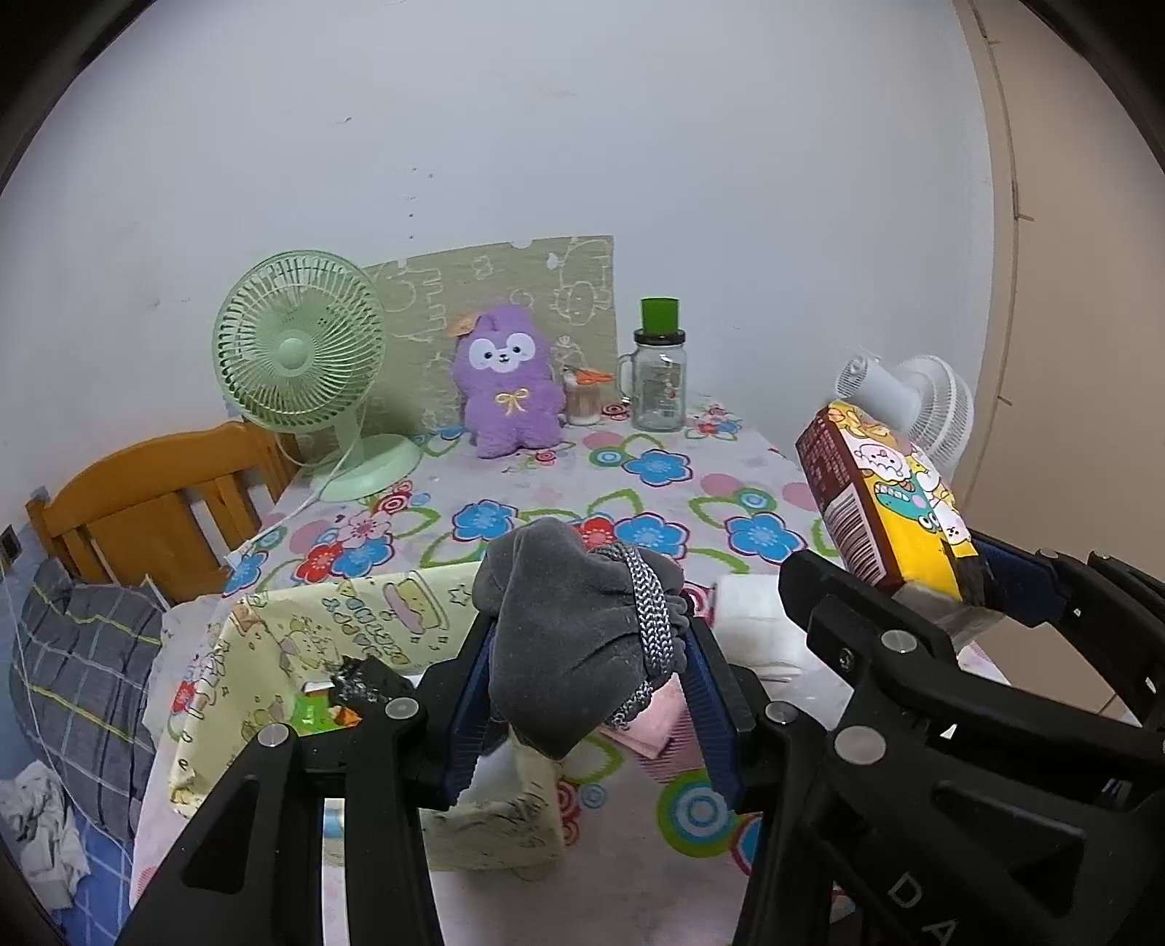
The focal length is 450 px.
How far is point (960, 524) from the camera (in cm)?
9.8
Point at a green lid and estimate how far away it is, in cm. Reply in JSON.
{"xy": [659, 316], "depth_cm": 56.7}
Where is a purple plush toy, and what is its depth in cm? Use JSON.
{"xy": [505, 388], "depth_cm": 58.4}
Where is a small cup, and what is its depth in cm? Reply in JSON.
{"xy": [582, 401], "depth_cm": 66.2}
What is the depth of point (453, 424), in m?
0.72
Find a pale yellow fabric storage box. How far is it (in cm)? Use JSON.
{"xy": [306, 641], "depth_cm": 26.0}
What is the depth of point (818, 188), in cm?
60.3
